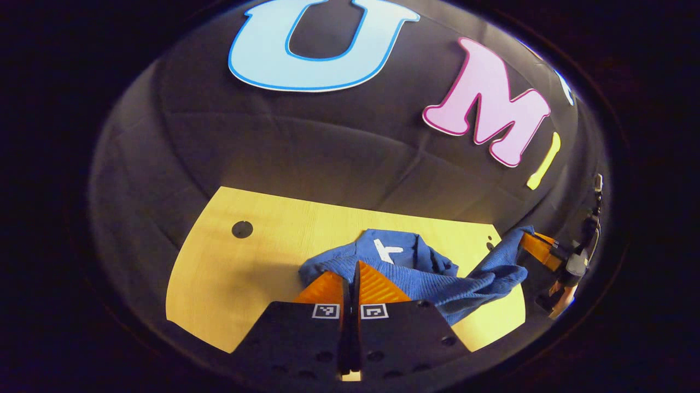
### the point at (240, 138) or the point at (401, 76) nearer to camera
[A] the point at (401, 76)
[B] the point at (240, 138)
[A] the point at (401, 76)

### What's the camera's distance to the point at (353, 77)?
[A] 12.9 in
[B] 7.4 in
[B] 7.4 in

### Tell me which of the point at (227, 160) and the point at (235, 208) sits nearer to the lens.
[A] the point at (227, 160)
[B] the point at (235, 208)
[A] the point at (227, 160)

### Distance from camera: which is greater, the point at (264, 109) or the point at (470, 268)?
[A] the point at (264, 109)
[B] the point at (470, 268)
[B] the point at (470, 268)

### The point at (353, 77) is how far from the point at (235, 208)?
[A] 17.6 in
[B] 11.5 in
[A] 17.6 in

